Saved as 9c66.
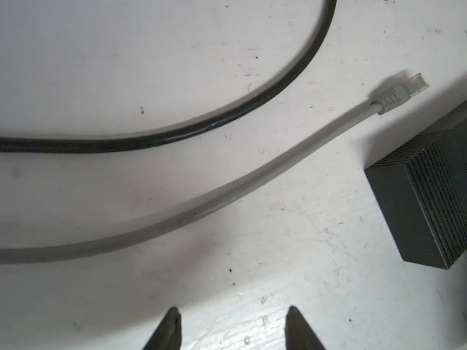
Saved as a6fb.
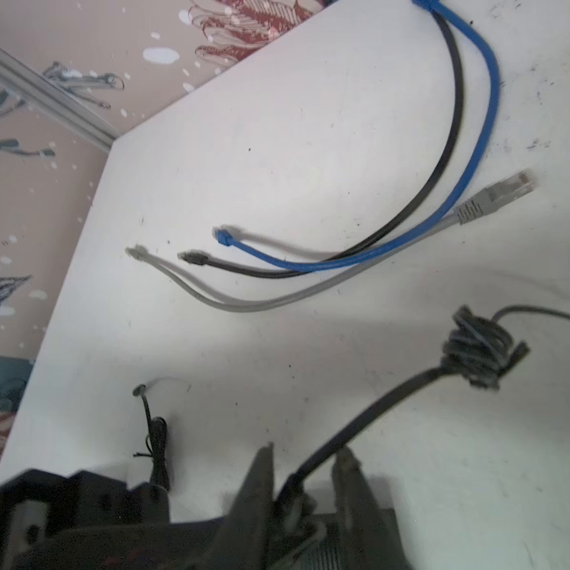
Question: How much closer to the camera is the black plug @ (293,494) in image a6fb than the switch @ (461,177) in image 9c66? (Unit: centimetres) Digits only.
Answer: 5.8

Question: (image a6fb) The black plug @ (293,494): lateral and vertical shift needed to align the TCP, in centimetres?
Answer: 0.2 left, 0.9 down

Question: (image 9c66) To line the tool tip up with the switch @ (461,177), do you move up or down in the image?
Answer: up

